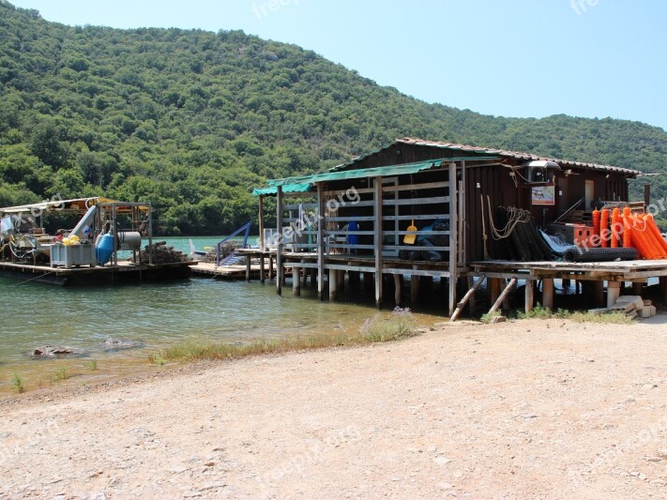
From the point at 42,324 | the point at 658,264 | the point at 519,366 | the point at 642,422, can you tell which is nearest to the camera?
the point at 642,422

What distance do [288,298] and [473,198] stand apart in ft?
25.7

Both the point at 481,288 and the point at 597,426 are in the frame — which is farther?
the point at 481,288

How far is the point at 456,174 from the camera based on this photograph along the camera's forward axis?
14.2m

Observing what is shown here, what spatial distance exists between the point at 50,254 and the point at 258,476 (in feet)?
79.3

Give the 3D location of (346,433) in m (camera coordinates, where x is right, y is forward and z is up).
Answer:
(0.12, 5.25, -1.68)

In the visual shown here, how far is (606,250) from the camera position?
43.8 ft

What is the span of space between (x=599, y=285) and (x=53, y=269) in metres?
20.7

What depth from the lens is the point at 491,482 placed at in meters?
4.15

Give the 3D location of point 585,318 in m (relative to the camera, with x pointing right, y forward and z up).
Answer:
(4.86, 11.11, -1.32)

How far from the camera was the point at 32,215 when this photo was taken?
90.6 ft

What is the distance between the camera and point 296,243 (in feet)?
66.2

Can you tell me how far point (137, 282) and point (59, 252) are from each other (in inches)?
136

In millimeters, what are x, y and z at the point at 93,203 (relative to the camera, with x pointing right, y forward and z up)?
(-10587, 25250, 2067)

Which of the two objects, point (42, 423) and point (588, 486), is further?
point (42, 423)

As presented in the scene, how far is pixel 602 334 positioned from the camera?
31.0 feet

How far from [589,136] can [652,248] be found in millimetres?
69419

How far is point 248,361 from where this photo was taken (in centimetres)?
947

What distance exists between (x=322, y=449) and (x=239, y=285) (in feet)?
65.0

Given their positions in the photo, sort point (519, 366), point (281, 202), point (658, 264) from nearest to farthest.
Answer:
point (519, 366) < point (658, 264) < point (281, 202)

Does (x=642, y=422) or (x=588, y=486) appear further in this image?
(x=642, y=422)

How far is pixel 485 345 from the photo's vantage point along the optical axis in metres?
9.13

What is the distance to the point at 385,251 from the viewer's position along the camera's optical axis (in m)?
16.9
